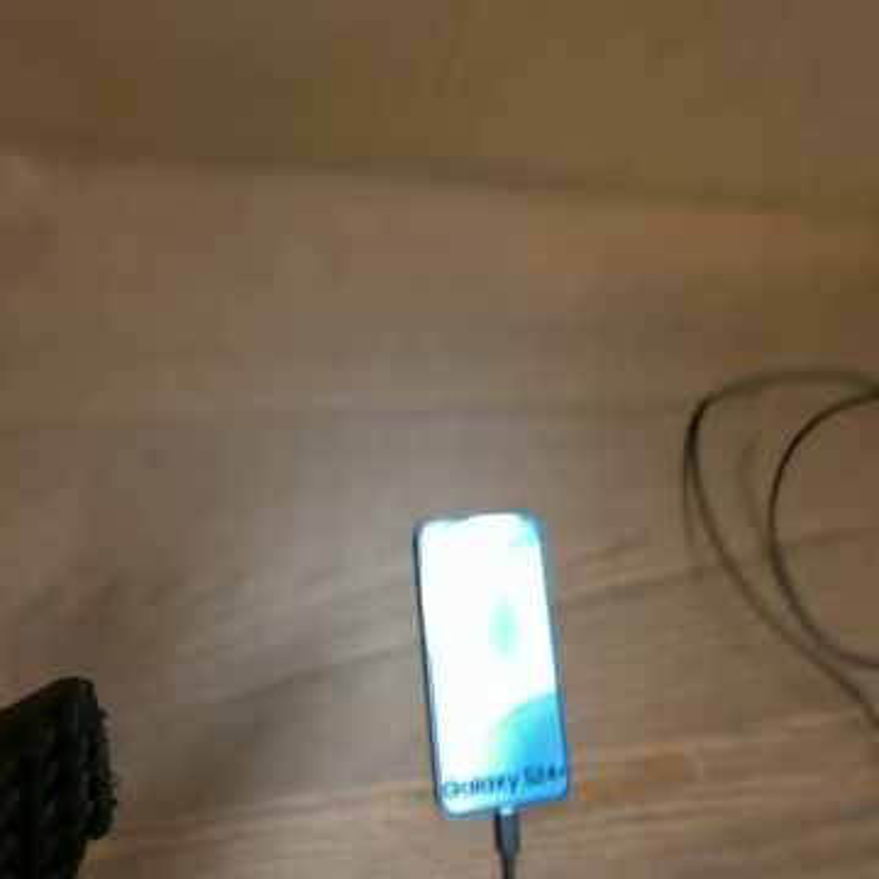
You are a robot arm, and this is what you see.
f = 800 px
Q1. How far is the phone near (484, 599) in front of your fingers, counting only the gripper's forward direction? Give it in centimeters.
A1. 29.9

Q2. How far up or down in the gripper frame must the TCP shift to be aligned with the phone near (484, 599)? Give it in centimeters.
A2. 21.0 down

